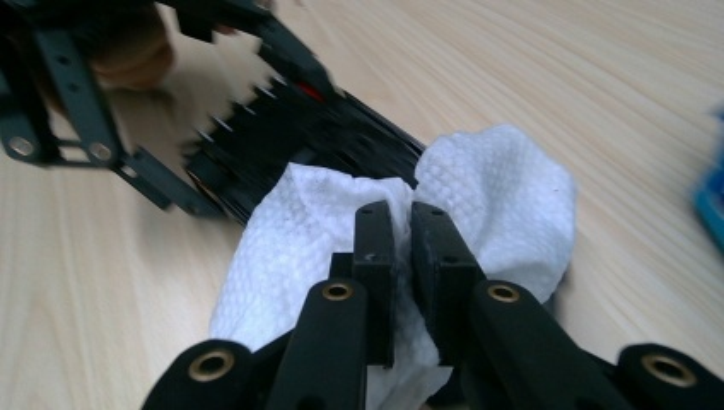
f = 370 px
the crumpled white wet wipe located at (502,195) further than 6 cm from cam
yes
